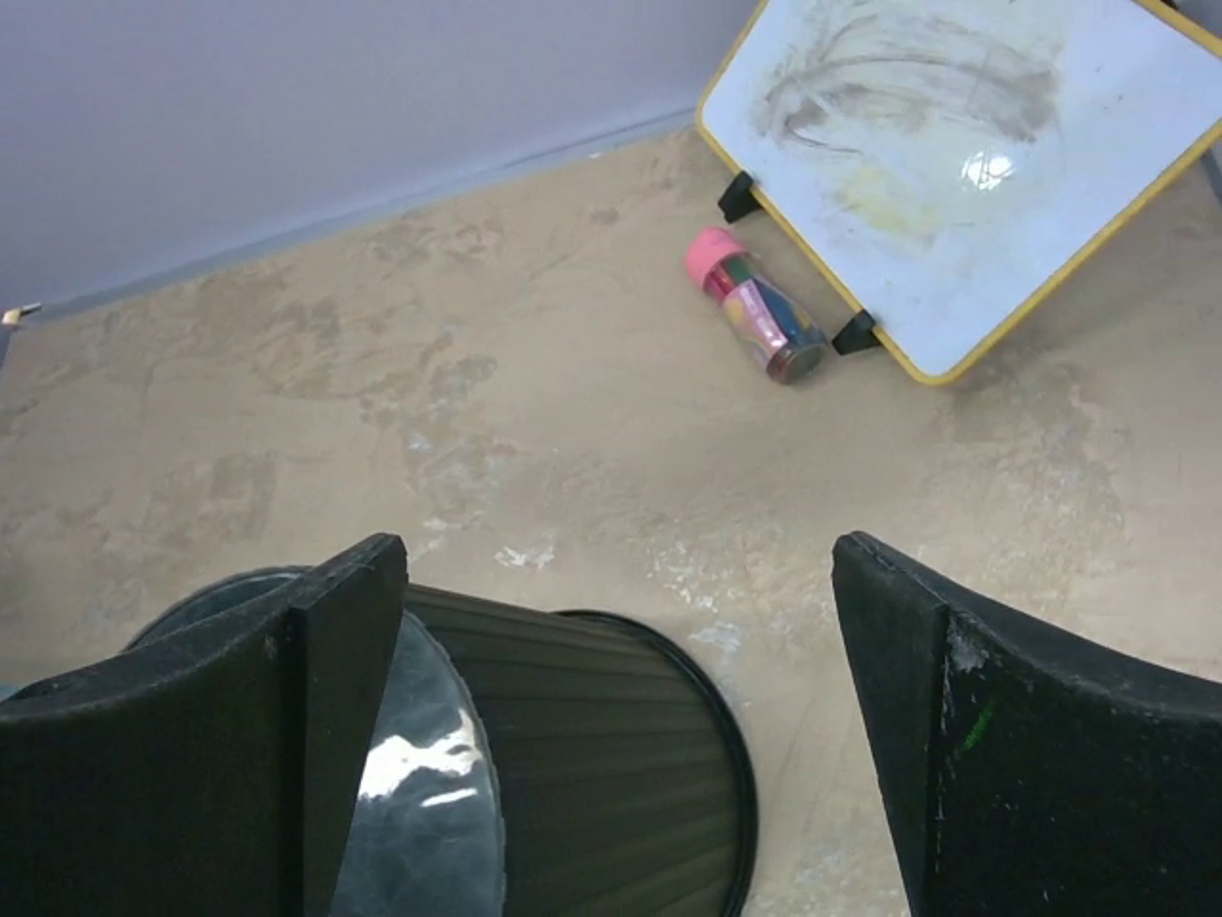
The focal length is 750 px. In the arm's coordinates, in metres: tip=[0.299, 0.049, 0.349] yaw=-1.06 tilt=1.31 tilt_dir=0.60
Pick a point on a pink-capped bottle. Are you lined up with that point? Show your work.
Pink-capped bottle: pixel (778, 333)
Going straight down, the gripper lands at: (805, 707)
Offset right in the image ≈ 0.010 m (measured parallel to the ground, though from here the point appears left of the landing spot)
Offset up in the image ≈ 0.222 m
Image right, in the arm's axes = (cos(yaw), sin(yaw)) = (cos(-1.06), sin(-1.06)) = (0.489, -0.872)
Image up, in the arm's axes = (-sin(yaw), cos(yaw)) = (0.872, 0.489)
Move = offset right · image right + offset up · image up = 0.010 · (0.489, -0.872) + 0.222 · (0.872, 0.489) = (0.198, 0.100) m
Target = tip + move = (0.299, 0.049) + (0.198, 0.100) = (0.497, 0.149) m
Distance to move = √(0.198² + 0.100²) = 0.222 m
Lined up (within 0.02 m)? 0.222 ≥ 0.02, so no
